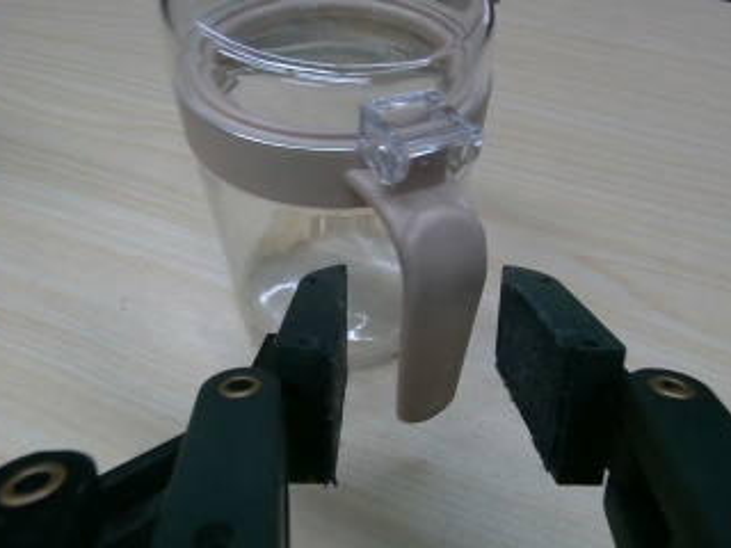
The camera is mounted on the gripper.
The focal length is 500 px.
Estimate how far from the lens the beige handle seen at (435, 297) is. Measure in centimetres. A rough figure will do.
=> 8
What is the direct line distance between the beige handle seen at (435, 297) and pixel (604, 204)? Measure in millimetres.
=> 187
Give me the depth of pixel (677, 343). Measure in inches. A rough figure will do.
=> 7
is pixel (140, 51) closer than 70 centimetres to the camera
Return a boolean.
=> True
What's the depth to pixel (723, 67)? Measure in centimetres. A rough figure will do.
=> 33
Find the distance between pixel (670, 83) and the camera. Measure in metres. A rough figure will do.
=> 0.31
